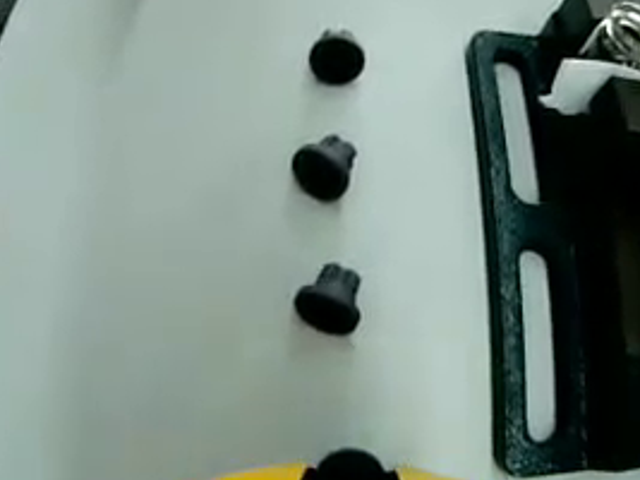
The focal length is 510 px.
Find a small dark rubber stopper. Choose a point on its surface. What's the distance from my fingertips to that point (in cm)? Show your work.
Where the fingertips would meet: pixel (353, 458), depth ≈ 12.5 cm
Small dark rubber stopper: pixel (324, 303), depth ≈ 13.1 cm
Forward = object depth - fingertip depth = 13.1 - 12.5 = 0.6 cm
Right of the fingertips ≈ -0.7 cm
Down from the fingertips ≈ -4.2 cm
Total distance = sqrt(forward^2 + right^2 + down^2) = sqrt(0.6^2 + (-0.7)^2 + (-4.2)^2) = 4.3 cm
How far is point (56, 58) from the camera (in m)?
0.174
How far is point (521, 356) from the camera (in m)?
0.137
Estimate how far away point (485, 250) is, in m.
0.152
